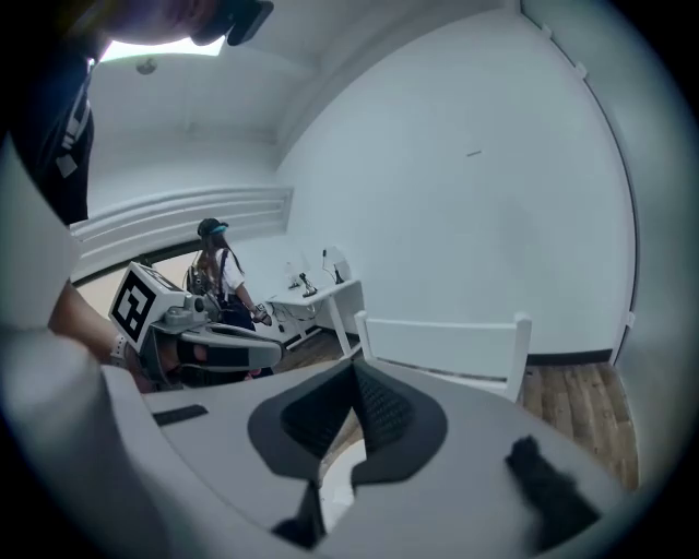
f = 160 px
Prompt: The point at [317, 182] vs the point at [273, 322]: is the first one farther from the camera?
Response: Nope.

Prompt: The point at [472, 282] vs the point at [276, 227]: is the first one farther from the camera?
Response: Nope.

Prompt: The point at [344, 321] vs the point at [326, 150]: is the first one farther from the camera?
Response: Yep.

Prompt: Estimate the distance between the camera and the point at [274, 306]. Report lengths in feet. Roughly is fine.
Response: 7

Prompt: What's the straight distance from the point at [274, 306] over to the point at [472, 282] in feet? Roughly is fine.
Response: 8

